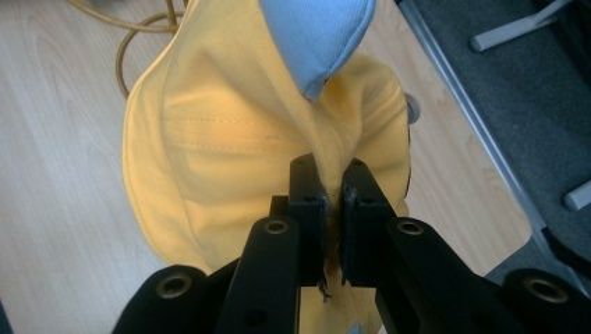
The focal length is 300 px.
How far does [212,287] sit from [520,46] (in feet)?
5.704

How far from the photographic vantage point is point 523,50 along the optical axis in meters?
1.345

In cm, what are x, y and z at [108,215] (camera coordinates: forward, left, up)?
(33.0, 20.5, -5.3)

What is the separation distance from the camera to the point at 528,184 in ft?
3.929

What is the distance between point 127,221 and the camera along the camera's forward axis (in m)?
0.333

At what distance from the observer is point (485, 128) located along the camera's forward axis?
1.211 m

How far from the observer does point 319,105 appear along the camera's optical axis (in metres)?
0.089

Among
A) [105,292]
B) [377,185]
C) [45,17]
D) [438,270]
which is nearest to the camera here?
[438,270]

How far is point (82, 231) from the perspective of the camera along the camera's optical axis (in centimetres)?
32.2

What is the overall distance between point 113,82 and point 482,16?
1551 mm

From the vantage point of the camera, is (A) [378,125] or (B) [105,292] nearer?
(A) [378,125]

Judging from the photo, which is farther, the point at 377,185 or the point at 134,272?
the point at 134,272

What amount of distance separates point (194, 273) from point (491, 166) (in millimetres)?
496

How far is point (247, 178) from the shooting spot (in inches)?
4.43

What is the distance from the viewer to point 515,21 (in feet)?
4.389

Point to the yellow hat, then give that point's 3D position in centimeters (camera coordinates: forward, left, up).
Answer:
(230, 139), at (11.0, 2.3, 1.0)

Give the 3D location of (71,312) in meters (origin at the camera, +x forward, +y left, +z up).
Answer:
(0.305, 0.226, -0.148)

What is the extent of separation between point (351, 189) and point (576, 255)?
1.567 meters
